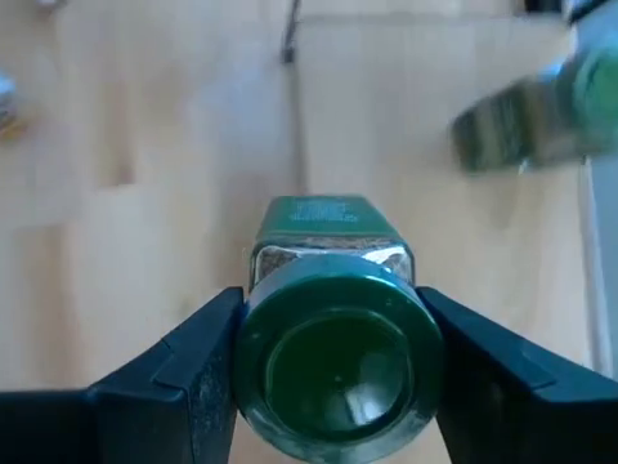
The green-lidded spice jar @ (336, 342) closer than 1.4 inches to the lens? Write 1 for yes and 0 for no.
0
Give the 3D distance separating the green-lidded spice jar @ (336, 342) and the spot at (13, 413). Roughly is fine.
~2 inches
Tell me if the spot at (439, 154) is nearer to the camera than 5 inches. Write 1 for yes and 0 for no.
0
